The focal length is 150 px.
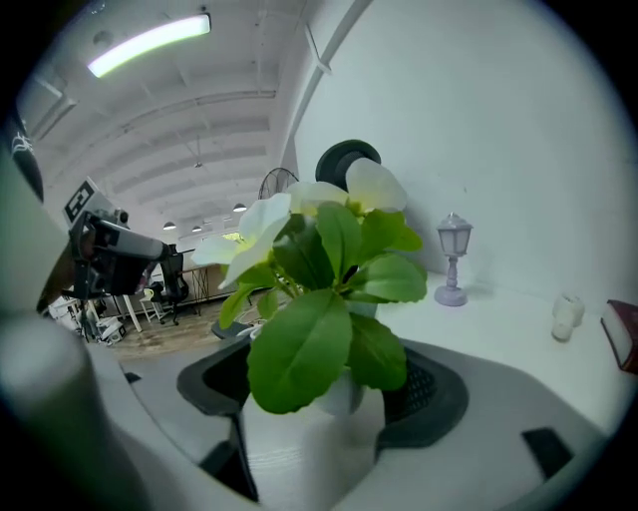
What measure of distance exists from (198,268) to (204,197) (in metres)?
3.159

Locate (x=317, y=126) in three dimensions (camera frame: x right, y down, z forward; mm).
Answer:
(-15, -1034, 967)

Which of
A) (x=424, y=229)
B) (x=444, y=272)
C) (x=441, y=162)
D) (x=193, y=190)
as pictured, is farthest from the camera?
(x=193, y=190)

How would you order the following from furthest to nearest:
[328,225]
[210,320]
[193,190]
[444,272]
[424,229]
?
[193,190], [210,320], [424,229], [444,272], [328,225]

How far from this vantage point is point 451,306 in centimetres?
24.5

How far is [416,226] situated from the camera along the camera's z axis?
1.571 ft

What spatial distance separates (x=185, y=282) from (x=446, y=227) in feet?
9.327

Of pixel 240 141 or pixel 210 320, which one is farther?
pixel 240 141

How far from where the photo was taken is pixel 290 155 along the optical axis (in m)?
1.945

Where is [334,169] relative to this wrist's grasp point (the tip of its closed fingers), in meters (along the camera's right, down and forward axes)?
(0.045, -0.274, 0.239)

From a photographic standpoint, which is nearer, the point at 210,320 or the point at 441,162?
the point at 441,162

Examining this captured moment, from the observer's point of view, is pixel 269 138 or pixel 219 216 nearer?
pixel 269 138

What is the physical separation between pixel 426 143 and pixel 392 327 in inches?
21.41

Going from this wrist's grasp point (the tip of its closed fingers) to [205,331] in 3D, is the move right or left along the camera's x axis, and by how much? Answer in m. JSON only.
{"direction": "left", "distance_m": 1.335}

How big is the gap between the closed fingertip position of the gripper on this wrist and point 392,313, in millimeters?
244

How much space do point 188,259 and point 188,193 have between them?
305.7 centimetres

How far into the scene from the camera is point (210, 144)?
2.339 metres

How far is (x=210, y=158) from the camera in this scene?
109.16 inches

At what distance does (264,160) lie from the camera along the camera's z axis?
141.79 inches

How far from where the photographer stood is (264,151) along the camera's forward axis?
322.1cm

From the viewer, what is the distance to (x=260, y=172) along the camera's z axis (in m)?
4.095

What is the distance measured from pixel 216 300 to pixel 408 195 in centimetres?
288.2

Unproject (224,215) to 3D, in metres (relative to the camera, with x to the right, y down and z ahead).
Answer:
(-3.008, -1.344, 4.238)

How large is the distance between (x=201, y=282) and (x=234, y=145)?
300.0 cm

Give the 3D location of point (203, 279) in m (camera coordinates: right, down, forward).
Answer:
(-1.836, 0.359, 2.038)

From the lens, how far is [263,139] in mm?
2773

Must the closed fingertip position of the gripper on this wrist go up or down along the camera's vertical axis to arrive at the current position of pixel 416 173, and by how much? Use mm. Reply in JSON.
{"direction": "up", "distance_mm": 341}
